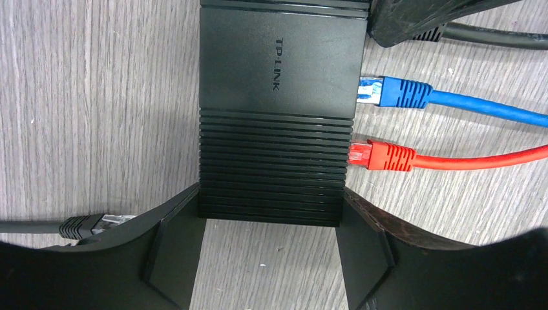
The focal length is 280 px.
What side-to-side motion aligns the claw with the loose black plug @ (84, 226)?
=> 9.7 cm to the left
How far does the black TP-LINK switch sit from the gripper fingertips?
=> Around 4.9 cm
teleop check: sideways distance from claw to the blue plug @ (394, 92)?
=> 5.5 cm to the right
is the gripper right of the red plug @ (381, 156)
True or false?
=> False
How far is the blue plug @ (394, 92) beyond where the jaws currently end, along the gripper axis?
=> Around 1.6 cm
